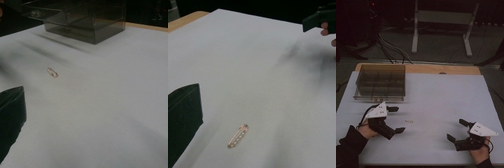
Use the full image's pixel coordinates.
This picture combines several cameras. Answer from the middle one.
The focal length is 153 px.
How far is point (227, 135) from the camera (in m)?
0.205
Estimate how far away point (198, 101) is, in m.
0.082
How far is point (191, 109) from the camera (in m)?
0.077
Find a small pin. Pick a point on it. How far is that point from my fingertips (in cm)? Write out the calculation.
Where the fingertips would meet: at (274, 94), depth ≈ 11.4 cm
Small pin: at (238, 136), depth ≈ 20.5 cm
Forward = object depth - fingertip depth = 20.5 - 11.4 = 9.1 cm
Right of the fingertips ≈ -4.1 cm
Down from the fingertips ≈ 6.3 cm
Distance = √(forward² + right² + down²) = √(9.1² + (-4.1)² + 6.3²) = 11.8 cm
